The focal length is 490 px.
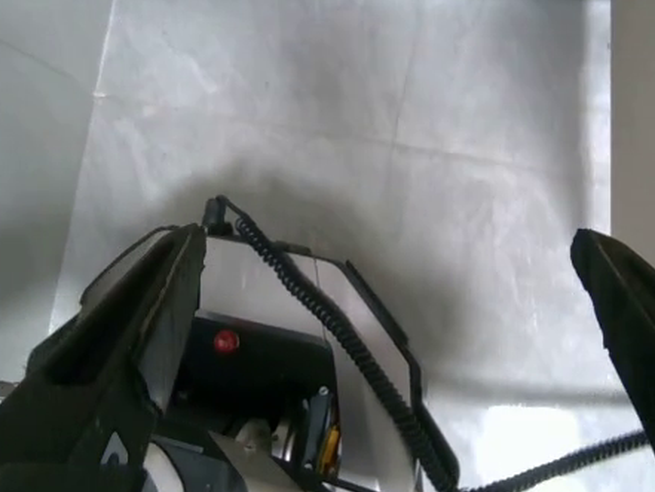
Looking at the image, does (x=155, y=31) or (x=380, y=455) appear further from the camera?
(x=155, y=31)

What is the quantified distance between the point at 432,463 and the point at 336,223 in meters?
0.422

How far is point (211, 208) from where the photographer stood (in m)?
0.631

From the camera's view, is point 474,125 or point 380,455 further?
point 474,125

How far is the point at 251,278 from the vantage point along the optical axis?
57.6 centimetres

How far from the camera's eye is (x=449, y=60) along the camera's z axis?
2.611ft

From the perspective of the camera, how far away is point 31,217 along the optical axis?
0.865 metres

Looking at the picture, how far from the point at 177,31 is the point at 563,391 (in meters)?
0.909

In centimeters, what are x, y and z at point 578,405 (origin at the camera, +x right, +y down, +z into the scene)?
(39.8, 25.2, 74.3)

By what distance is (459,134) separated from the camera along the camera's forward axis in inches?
31.04

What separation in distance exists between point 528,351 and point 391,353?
1.125 ft

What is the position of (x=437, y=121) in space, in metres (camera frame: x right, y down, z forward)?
(0.182, -0.206, 0.797)

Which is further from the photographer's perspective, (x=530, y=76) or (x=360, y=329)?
(x=530, y=76)

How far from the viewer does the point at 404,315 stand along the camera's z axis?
0.797 m

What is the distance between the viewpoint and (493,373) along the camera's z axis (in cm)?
77.5

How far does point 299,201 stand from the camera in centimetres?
84.1

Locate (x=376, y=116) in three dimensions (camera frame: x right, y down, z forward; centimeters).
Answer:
(8.3, -21.7, 81.9)

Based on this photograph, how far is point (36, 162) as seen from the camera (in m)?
0.857

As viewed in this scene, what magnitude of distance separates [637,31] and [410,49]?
1.212 ft

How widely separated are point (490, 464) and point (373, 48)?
71.9cm

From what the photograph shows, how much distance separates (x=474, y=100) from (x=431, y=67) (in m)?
0.090
